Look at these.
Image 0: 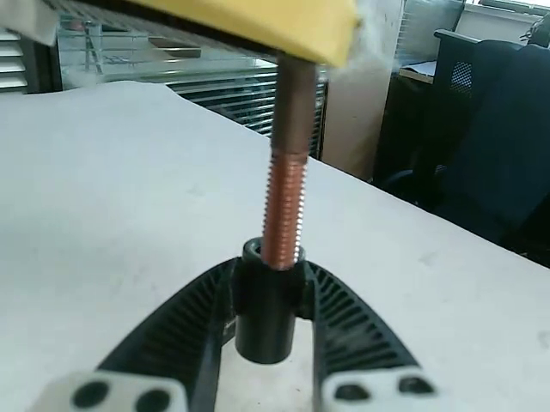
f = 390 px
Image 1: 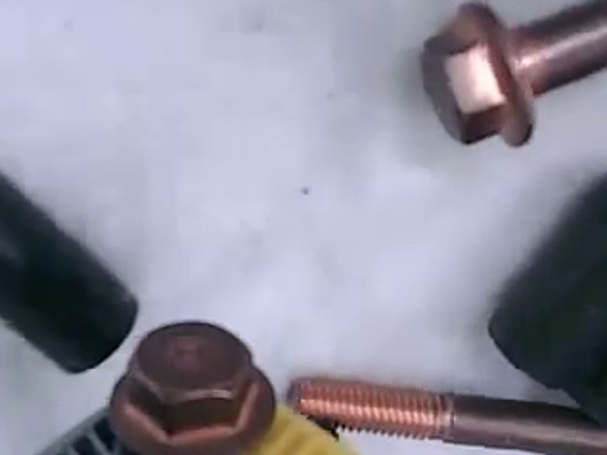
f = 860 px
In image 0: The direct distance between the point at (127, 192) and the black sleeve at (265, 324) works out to 12.6 inches.
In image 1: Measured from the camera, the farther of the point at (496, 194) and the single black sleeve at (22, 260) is the point at (496, 194).
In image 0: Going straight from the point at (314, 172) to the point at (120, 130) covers 10.6 inches.
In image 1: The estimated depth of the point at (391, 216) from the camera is 5.7 inches.
